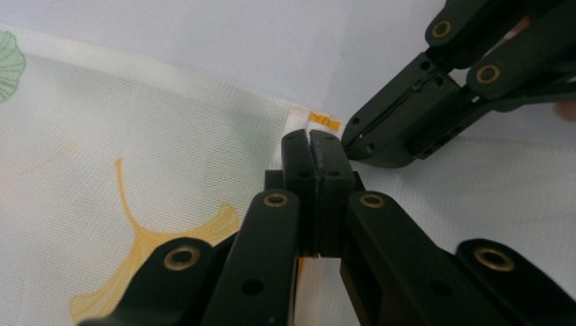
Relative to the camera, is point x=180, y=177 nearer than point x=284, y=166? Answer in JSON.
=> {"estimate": false}
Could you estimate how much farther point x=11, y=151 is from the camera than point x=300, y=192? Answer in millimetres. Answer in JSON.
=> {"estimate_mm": 50}
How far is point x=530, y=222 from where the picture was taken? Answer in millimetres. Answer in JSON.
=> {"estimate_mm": 109}
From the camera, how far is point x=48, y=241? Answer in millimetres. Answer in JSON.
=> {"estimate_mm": 102}
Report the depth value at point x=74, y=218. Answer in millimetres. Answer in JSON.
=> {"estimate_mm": 105}
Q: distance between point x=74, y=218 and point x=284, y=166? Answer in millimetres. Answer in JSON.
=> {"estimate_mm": 85}
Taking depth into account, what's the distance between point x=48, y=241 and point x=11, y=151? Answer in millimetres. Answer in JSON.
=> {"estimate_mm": 42}
